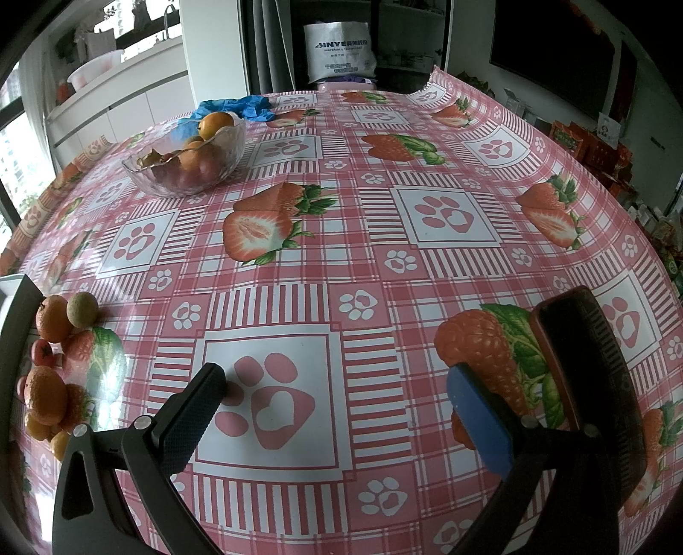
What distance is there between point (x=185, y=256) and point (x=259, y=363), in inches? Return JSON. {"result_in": 3.9}
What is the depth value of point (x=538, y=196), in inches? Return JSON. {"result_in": 7.7}
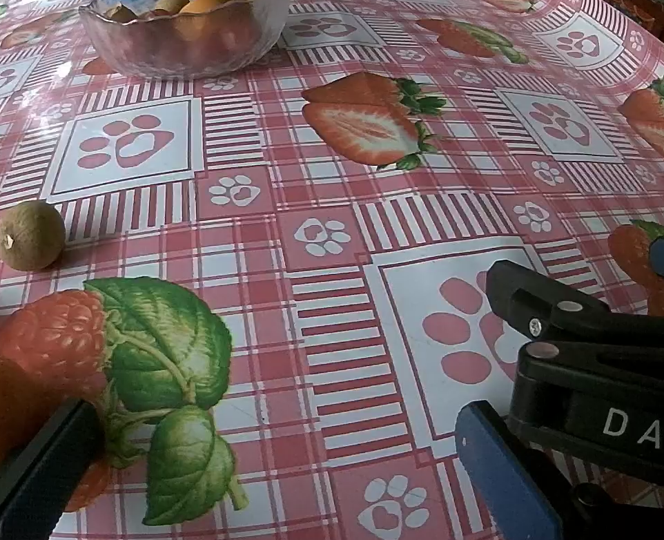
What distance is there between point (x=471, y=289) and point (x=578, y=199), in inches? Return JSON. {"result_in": 3.9}
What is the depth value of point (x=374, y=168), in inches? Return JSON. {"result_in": 7.2}
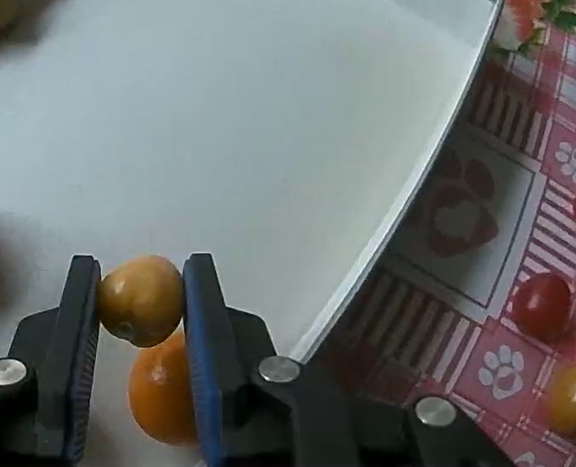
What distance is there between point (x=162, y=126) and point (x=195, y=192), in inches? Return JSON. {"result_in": 1.2}
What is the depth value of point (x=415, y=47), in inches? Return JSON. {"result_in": 8.5}
